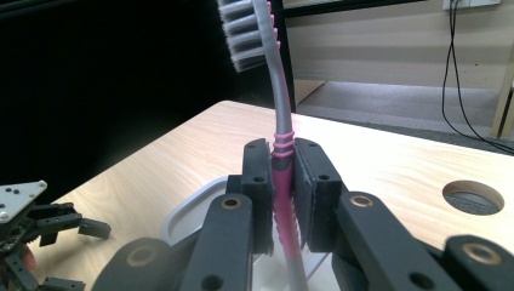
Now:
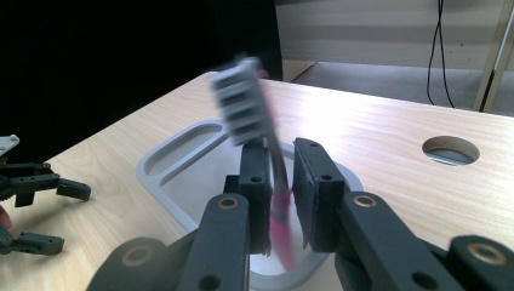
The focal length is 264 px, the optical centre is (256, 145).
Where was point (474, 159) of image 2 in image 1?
[499, 207]
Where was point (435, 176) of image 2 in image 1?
[458, 226]
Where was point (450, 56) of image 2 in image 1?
[464, 75]
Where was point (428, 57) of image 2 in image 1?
[442, 78]
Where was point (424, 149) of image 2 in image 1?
[445, 194]
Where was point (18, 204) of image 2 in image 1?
[42, 243]
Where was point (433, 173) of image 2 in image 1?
[455, 223]
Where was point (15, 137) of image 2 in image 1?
[43, 183]
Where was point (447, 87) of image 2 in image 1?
[463, 107]
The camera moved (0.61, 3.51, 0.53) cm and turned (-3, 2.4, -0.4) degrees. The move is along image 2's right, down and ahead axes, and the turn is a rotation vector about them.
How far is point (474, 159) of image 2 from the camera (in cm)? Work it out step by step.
Same point in image 1: (499, 207)
Lens distortion: small
Without the rotation = (499, 207) rotated by (3, -2.4, 0.4) degrees = (477, 192)
Parallax in y = 192 - 159 = 33 px
Pixels from centre = 192 - 145 = 47 px
Depth = (focal length × move down - pixels from centre × move ahead) / parallax = (264 × 3.51 - 47 × 0.53) / 33 = (926.64 - 24.91) / 33 = 901.73 / 33 = 27.3 cm
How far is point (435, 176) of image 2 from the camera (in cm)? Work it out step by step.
Same point in image 1: (458, 226)
Lens distortion: small
Without the rotation = (458, 226) rotated by (3, -2.4, 0.4) degrees = (438, 210)
Parallax in y = 210 - 176 = 34 px
Pixels from centre = 210 - 145 = 65 px
Depth = (focal length × move down - pixels from centre × move ahead) / parallax = (264 × 3.51 - 65 × 0.53) / 34 = (926.64 - 34.45) / 34 = 892.19 / 34 = 26.2 cm
